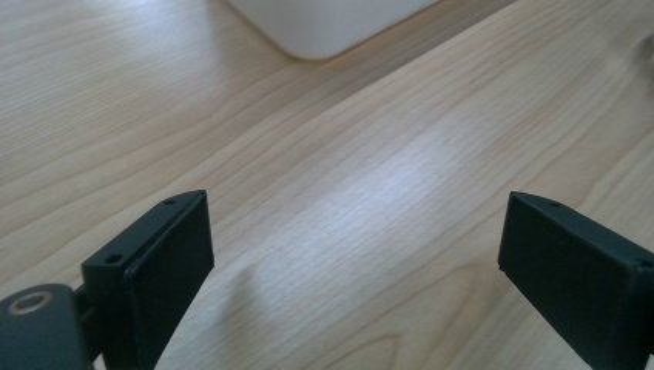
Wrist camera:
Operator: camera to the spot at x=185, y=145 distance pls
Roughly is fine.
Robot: 6 inches from the camera.
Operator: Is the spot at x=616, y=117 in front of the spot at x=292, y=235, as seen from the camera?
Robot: No
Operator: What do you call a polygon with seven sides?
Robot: A heptagon
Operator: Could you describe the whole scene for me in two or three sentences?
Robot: Two dark gripper fingers reach in from the lower left and lower right, with nothing held between them. Below them is a pale surface with a wood-grain pattern and a soft sheen of light. Part of a smooth white object with a rounded corner shows at the top edge.
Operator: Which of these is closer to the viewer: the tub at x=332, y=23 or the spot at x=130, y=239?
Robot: The spot at x=130, y=239, by the look of it.
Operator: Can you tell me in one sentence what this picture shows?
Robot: A robot gripper's two dark fingers are open above a light wood-grain surface, with the rounded corner of a white object at the top.
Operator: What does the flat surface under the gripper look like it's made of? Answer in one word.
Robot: Wood
